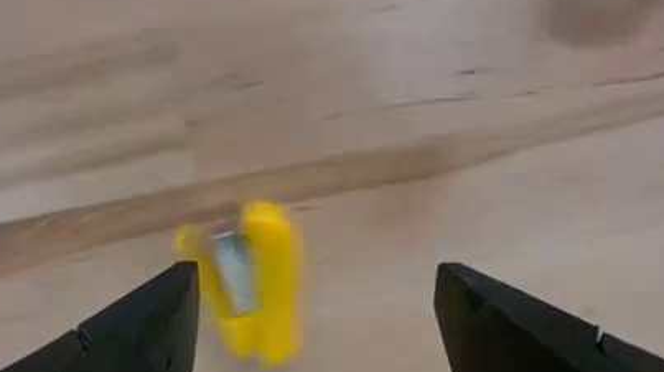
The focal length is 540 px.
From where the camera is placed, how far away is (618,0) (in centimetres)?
15.7

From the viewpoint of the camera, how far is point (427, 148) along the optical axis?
0.537ft

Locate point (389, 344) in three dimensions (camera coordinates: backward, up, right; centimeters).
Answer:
(-18.2, -5.4, 1.9)

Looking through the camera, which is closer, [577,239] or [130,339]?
[130,339]

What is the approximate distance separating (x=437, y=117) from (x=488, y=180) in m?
0.029

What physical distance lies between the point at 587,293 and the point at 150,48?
16.2 cm

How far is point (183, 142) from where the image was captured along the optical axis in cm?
14.7

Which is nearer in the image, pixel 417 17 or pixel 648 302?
pixel 417 17

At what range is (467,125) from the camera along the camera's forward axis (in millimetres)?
164

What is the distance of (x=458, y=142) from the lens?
165 millimetres

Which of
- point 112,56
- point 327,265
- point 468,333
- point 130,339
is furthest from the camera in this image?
point 327,265

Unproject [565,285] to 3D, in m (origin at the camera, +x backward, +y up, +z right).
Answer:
(-0.189, -0.034, 0.078)

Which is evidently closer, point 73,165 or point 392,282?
point 73,165

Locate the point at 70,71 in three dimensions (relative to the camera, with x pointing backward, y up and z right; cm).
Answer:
(-13.2, 3.0, -6.8)

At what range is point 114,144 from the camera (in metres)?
0.143

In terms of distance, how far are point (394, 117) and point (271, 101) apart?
0.119 ft

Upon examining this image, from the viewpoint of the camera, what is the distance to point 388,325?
7.10 inches

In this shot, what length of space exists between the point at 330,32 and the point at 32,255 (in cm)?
10.7

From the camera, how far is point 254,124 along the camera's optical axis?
147 mm

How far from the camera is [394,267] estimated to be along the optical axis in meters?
0.175

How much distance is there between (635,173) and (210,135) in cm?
13.5

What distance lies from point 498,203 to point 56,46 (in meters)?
0.137

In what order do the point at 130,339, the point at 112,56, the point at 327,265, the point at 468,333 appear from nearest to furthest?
the point at 130,339, the point at 468,333, the point at 112,56, the point at 327,265
